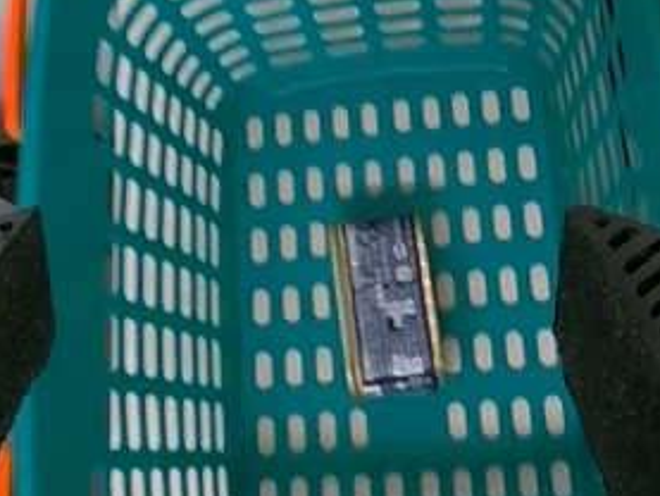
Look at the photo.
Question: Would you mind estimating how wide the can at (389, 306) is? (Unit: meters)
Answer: Roughly 0.05 meters.

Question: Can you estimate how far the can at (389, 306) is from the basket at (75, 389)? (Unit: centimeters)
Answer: About 17 centimeters apart.

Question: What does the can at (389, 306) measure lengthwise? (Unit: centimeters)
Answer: My estimate is 9 centimeters.

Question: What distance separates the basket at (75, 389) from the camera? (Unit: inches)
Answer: Somewhere near 15 inches.

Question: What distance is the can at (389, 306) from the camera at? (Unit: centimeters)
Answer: I'd estimate 49 centimeters.

